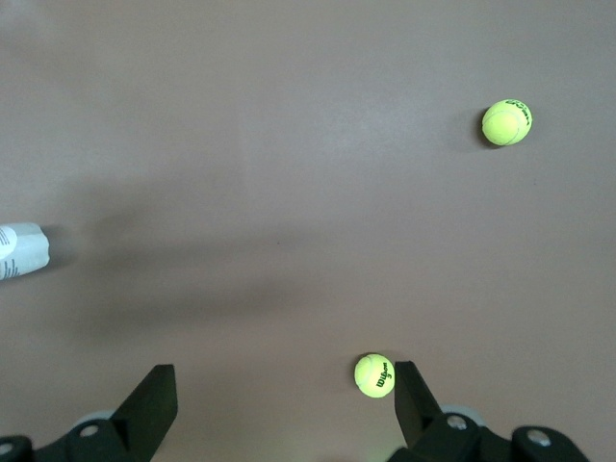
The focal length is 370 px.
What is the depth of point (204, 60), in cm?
58.5
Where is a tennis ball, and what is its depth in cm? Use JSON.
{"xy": [507, 120], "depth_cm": 54.1}
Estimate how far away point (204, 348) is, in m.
0.66
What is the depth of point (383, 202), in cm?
61.5
